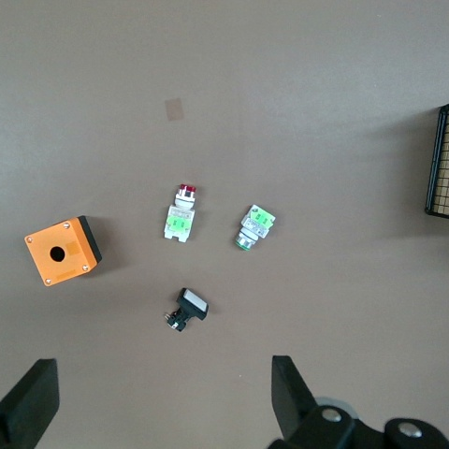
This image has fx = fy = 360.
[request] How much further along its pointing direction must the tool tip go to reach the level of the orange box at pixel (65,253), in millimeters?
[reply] approximately 337 mm
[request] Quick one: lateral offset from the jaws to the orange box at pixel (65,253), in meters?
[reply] 0.162 m to the left
